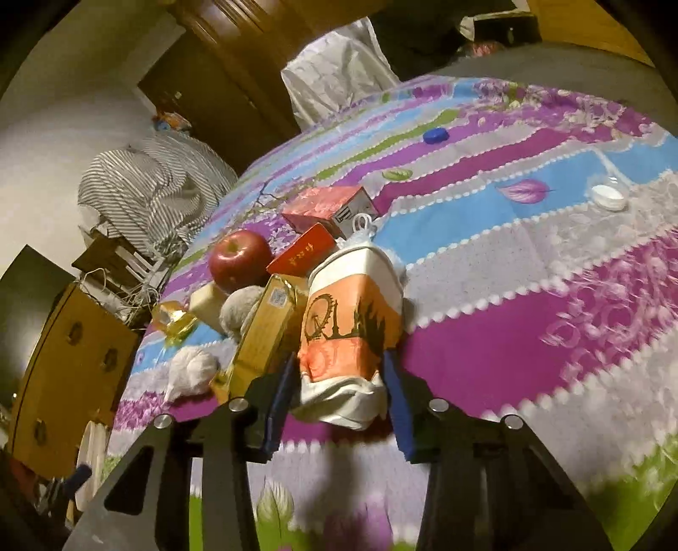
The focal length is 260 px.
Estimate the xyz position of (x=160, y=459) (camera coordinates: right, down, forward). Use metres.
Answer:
(-0.048, 0.046, 0.047)

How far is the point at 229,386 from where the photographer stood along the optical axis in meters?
0.138

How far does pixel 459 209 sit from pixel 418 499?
7.83 inches

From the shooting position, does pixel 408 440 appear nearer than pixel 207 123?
Yes

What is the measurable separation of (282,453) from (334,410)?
0.062 meters

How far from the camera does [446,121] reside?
0.330 metres

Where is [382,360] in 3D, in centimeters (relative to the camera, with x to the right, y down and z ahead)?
(2.0, 3.2, 11.3)

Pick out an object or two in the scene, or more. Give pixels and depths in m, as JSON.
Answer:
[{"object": "bed", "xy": [530, 263], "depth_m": 0.124}, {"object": "orange paper cup", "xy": [352, 322], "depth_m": 0.111}]

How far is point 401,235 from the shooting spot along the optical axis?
20.6 centimetres

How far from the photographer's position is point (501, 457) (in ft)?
0.174

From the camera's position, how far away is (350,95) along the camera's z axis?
1.147 metres

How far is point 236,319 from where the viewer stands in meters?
0.199

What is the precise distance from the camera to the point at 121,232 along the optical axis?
1123mm

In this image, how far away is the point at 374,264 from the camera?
0.430 ft

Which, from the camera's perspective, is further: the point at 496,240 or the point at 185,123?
the point at 185,123

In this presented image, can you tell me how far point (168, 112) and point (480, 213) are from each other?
303.6 centimetres

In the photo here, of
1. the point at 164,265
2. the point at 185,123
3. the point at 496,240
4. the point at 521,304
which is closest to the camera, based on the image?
the point at 521,304

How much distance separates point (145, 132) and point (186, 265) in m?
2.309
